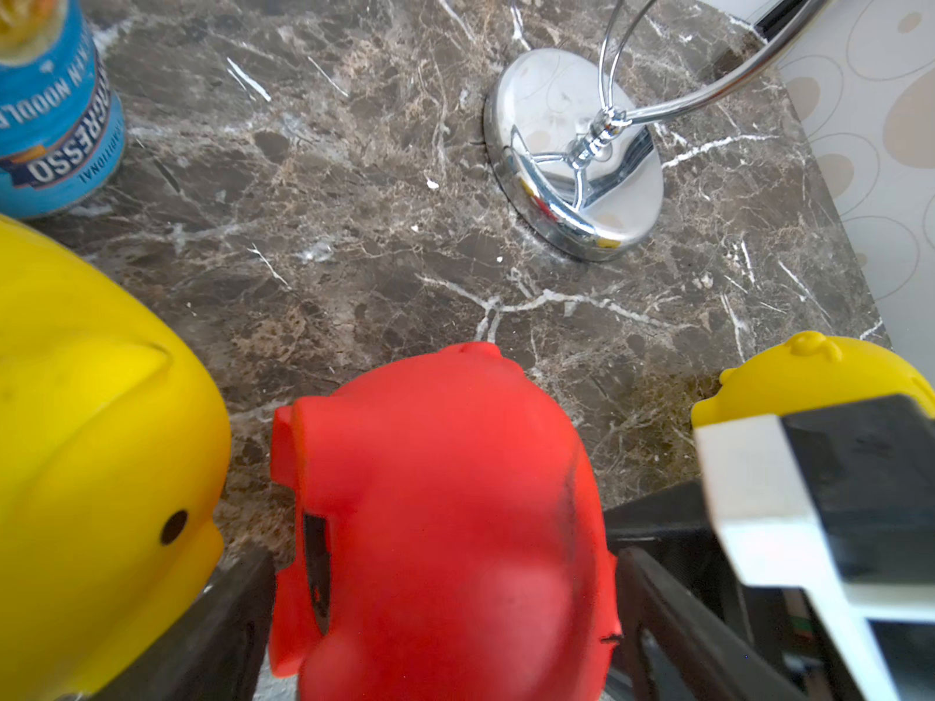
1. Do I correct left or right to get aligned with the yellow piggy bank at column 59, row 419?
Left
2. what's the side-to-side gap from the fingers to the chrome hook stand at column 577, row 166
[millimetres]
Right 88 millimetres
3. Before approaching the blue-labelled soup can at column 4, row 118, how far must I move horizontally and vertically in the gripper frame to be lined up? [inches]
Left 5.0 inches; up 3.7 inches
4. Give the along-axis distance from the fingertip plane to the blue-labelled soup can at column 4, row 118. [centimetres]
Around 6.9 centimetres
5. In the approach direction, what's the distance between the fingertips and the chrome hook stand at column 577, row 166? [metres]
Around 0.215 metres
